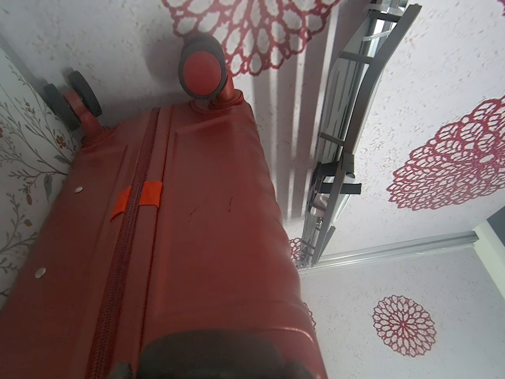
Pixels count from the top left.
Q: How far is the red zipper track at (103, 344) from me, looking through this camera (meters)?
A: 0.168 meters
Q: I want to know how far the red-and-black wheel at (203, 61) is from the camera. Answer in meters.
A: 0.299 meters
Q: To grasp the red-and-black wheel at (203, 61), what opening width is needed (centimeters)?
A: 5.4 centimeters
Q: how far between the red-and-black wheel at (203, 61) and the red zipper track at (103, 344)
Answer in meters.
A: 0.281 meters
